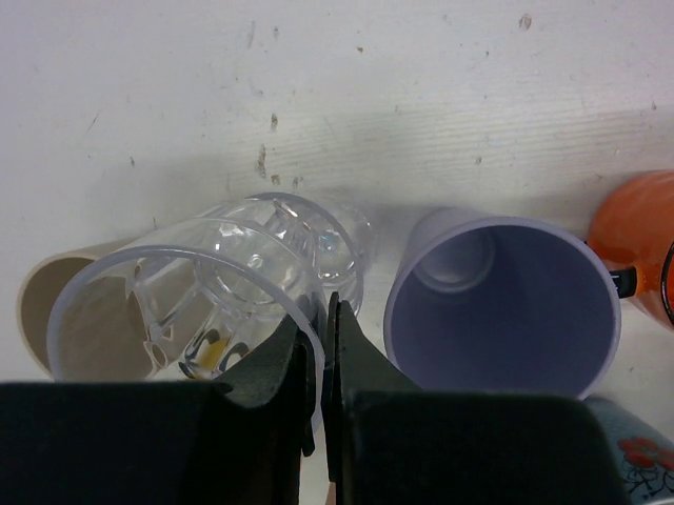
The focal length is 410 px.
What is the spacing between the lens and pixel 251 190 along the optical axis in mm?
280

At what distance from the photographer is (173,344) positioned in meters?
0.17

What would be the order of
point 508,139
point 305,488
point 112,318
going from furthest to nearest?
point 305,488 > point 508,139 > point 112,318

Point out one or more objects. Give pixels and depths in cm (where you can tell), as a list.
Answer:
- beige cup (38,305): 20.6 cm
- clear cup (127,274)
- lavender cup (506,305): 23.2 cm

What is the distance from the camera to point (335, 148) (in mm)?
267

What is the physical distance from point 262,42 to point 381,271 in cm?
16.7

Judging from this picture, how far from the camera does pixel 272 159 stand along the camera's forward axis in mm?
273

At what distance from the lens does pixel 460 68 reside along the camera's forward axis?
0.809 feet

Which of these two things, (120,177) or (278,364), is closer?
(278,364)

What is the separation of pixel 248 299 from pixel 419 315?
10.1 cm

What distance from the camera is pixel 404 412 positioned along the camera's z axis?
34mm

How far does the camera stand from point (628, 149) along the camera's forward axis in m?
0.25

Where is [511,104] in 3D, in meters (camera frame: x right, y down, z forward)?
(0.102, -0.092, 0.248)

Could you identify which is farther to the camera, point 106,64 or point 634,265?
point 106,64

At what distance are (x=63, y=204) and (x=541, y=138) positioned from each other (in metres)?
0.33

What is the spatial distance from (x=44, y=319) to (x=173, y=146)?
13.3 centimetres

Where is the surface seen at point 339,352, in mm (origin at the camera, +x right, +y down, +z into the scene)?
(-1, 25, 106)

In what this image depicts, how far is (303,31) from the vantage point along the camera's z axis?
0.25 metres
